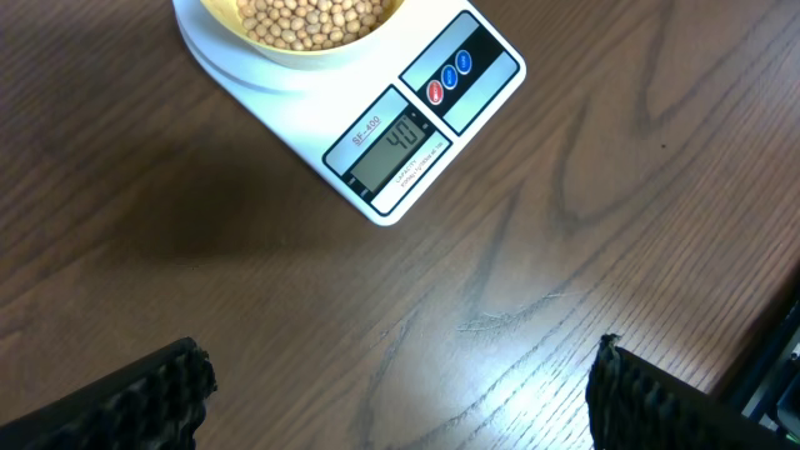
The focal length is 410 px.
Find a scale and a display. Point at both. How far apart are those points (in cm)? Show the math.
Scale: at (379, 118), depth ≈ 26.0 cm
Display: at (401, 141), depth ≈ 26.2 cm
Offset in the image plane ≈ 2.1 cm
Depth offset = 26.2 − 26.0 = 0.2 cm
Distance = √(offset in the image plane² + depth offset²) = √(2.1² + 0.2²) = 2.1 cm
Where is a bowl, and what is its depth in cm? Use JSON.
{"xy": [318, 60], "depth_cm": 22.1}
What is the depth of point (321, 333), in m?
0.27
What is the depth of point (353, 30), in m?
0.23
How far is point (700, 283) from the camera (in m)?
0.29
